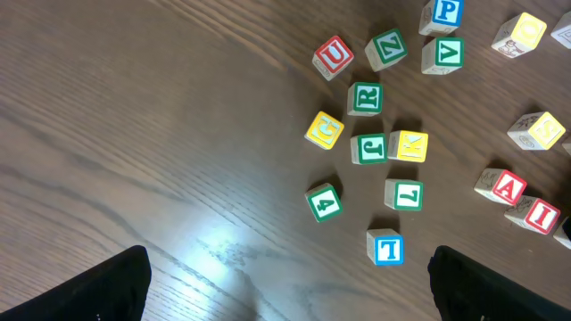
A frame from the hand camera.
The sideways correction needed to align the end effector with the yellow block at (530, 28) is 0.25 m right.
The fingertips would draw level with the cube at (385, 49) after a forward move of 0.25 m.
The gripper's remaining advance to be level with the yellow block at (530, 28) is 0.26 m.
The lateral correction needed for the cube at (385, 49) is to the right.
